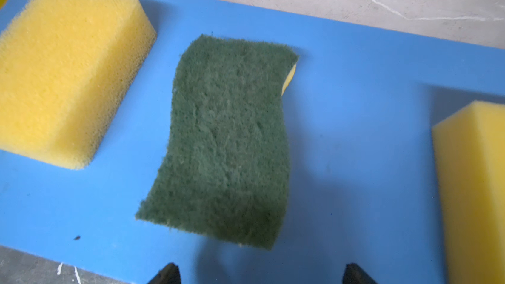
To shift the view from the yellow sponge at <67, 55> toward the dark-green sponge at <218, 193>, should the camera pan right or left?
Right.
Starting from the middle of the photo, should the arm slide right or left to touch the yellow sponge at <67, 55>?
Left.
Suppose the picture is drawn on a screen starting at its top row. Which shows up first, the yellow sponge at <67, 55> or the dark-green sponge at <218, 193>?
The yellow sponge.
